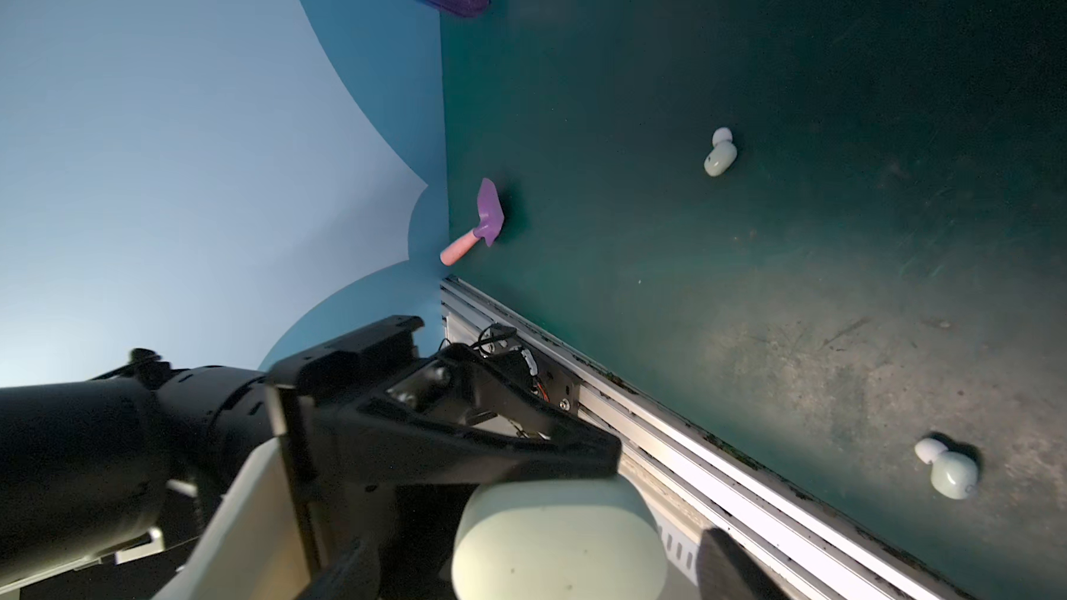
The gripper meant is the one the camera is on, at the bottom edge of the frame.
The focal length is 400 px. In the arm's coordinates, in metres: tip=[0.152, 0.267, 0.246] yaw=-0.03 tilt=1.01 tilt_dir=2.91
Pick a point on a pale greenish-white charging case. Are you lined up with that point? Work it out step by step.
Pale greenish-white charging case: pixel (557, 553)
Going straight down, the gripper lands at: (588, 537)
Error right in the picture ≈ -0.005 m
Error up in the picture ≈ -0.005 m
Picture right, in the arm's axes = (cos(yaw), sin(yaw)) = (cos(-0.03), sin(-0.03)) = (1.000, -0.030)
Picture up, in the arm's axes = (-sin(yaw), cos(yaw)) = (0.030, 1.000)
Move = error right * picture right + error up * picture up = -0.005 * (1.000, -0.030) + (-0.005) * (0.030, 1.000) = (-0.005, -0.005) m
Target = tip + move = (0.152, 0.267) + (-0.005, -0.005) = (0.147, 0.262) m
Length of the move = sqrt((-0.005)^2 + (-0.005)^2) = 0.007 m
Lined up (within 0.02 m)? 0.007 < 0.02, so yes
